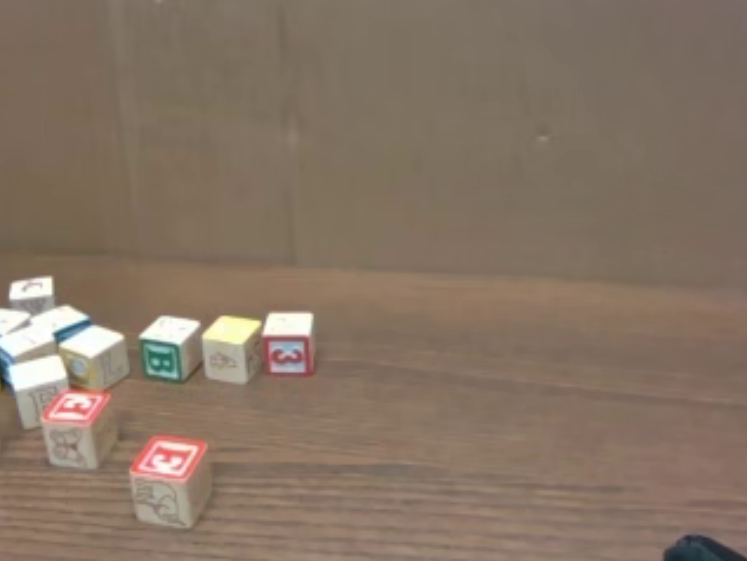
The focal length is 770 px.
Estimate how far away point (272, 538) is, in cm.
36.3
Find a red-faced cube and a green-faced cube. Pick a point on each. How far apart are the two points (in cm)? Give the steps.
Red-faced cube: pixel (291, 326), depth ~ 49.0 cm
Green-faced cube: pixel (170, 338), depth ~ 48.6 cm
Difference across the image ~ 7.6 cm
Depth difference = 49.0 - 48.6 = 0.4 cm
Total distance = sqrt(difference across the image**2 + depth difference**2) = sqrt(7.6**2 + 0.4**2) = 7.6 cm
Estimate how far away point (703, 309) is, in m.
0.548
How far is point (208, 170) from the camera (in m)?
0.639
